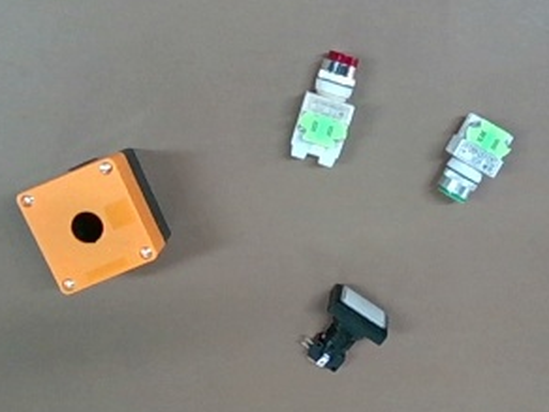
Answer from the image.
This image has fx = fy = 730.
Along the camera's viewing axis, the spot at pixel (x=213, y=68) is 54.6 centimeters out.
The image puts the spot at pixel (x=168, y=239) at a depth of 57.3 centimeters.
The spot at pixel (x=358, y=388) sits 59.6 centimeters from the camera.
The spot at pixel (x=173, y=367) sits 59.5 centimeters from the camera.
